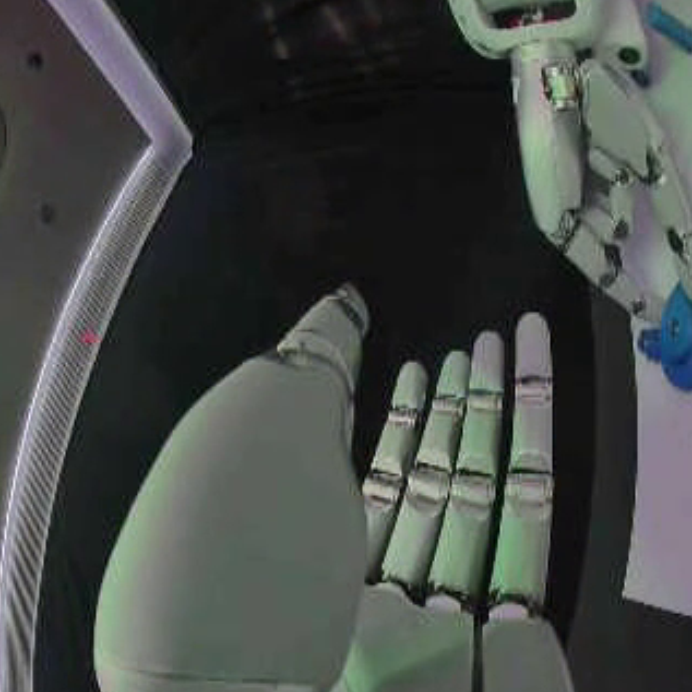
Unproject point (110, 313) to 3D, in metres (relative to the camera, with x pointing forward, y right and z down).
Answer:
(1.056, -1.036, -0.159)

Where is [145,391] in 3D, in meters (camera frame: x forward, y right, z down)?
(0.818, -0.655, 0.100)

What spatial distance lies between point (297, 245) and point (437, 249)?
41.1 cm

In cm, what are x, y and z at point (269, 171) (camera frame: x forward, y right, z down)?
(111.7, -29.6, -57.7)

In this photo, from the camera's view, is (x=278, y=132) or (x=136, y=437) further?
(x=278, y=132)

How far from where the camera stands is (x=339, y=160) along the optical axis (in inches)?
40.51

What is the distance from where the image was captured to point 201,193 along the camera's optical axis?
121.4 centimetres

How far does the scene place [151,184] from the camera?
1.288m

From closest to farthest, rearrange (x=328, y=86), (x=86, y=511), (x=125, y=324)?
(x=86, y=511) < (x=125, y=324) < (x=328, y=86)

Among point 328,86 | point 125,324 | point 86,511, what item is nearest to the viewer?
point 86,511

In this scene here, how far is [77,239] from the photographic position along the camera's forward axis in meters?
0.996

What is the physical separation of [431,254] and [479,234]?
0.147m

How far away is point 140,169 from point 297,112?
849 mm

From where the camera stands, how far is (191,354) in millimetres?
826

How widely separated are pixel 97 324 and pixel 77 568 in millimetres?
817

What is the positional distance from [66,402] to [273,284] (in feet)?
3.199

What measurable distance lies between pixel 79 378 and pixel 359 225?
120.2 centimetres

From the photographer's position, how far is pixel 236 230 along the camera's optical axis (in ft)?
3.322

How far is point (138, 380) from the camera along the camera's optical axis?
2.769ft

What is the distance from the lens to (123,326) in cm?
99.6

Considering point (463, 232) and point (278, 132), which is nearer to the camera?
point (463, 232)

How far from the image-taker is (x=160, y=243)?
1.150 metres
